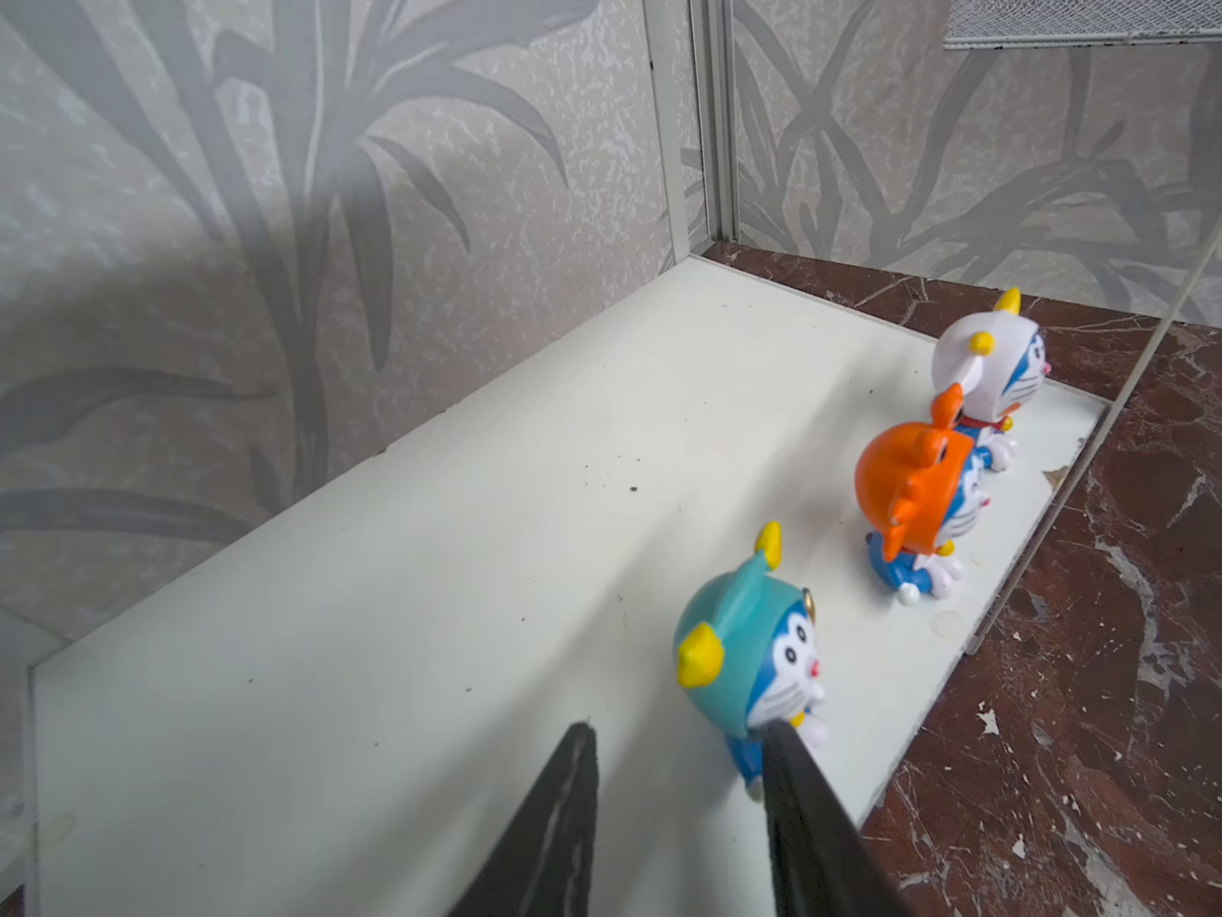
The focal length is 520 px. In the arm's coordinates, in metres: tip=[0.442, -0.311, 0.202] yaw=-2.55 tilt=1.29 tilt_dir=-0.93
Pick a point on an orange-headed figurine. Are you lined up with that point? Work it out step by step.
Orange-headed figurine: at (920, 494)
Where the gripper would land, going straight down: (695, 799)
Offset right in the image ≈ 0.054 m
Offset up in the image ≈ 0.039 m
Image right, in the arm's axes = (cos(yaw), sin(yaw)) = (cos(-2.55), sin(-2.55)) = (-0.830, -0.558)
Image up, in the arm's axes = (-sin(yaw), cos(yaw)) = (0.558, -0.830)
Move = offset right × image right + offset up × image up = 0.054 × (-0.830, -0.558) + 0.039 × (0.558, -0.830) = (-0.023, -0.063) m
Target = tip + move = (0.442, -0.311) + (-0.023, -0.063) = (0.419, -0.374) m
Distance to move = √((-0.023)² + (-0.063)²) = 0.067 m
Lined up (within 0.02 m)? 0.067 ≥ 0.02, so no
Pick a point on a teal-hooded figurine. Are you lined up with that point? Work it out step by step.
Teal-hooded figurine: at (747, 657)
Where the gripper would land, going straight down: (695, 799)
Offset right in the image ≈ 0.015 m
Offset up in the image ≈ 0.009 m
Image right, in the arm's axes = (cos(yaw), sin(yaw)) = (cos(-2.55), sin(-2.55)) = (-0.830, -0.558)
Image up, in the arm's axes = (-sin(yaw), cos(yaw)) = (0.558, -0.830)
Move = offset right × image right + offset up × image up = 0.015 × (-0.830, -0.558) + 0.009 × (0.558, -0.830) = (-0.007, -0.016) m
Target = tip + move = (0.442, -0.311) + (-0.007, -0.016) = (0.435, -0.327) m
Distance to move = √((-0.007)² + (-0.016)²) = 0.017 m
Lined up (within 0.02 m)? 0.017 < 0.02, so yes
